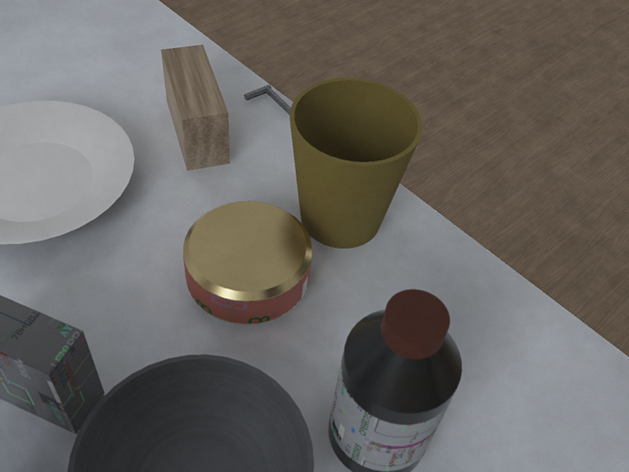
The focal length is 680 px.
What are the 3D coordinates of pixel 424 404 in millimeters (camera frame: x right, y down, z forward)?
(52, 80, 319)

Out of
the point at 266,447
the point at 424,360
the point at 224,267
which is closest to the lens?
the point at 424,360

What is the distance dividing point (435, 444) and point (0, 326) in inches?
9.92

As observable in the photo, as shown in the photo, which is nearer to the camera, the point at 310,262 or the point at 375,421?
the point at 375,421

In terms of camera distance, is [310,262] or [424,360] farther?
[310,262]

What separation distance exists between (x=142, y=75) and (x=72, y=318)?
0.258 metres

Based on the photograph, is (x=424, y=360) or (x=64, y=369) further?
(x=64, y=369)

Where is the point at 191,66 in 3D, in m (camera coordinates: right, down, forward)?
(-0.097, -0.134, 0.534)

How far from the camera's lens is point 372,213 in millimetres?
462

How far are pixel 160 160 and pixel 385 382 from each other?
0.982 ft

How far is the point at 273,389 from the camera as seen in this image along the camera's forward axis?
0.377m

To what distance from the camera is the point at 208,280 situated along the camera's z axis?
42.3 centimetres

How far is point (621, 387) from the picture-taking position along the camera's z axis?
0.436 m

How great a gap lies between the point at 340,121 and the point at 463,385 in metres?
0.201

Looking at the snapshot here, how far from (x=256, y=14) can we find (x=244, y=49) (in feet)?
0.643

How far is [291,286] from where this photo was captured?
0.430 metres

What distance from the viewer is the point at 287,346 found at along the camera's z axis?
437mm

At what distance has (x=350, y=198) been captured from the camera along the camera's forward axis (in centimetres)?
44.1

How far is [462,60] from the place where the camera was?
2070 millimetres

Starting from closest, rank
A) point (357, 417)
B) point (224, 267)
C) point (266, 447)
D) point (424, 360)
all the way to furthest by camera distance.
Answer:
point (424, 360)
point (357, 417)
point (266, 447)
point (224, 267)

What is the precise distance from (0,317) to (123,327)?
0.095 metres

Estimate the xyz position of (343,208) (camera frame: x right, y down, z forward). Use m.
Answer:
(0.020, -0.018, 0.451)

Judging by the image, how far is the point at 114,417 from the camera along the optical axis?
37.0 centimetres
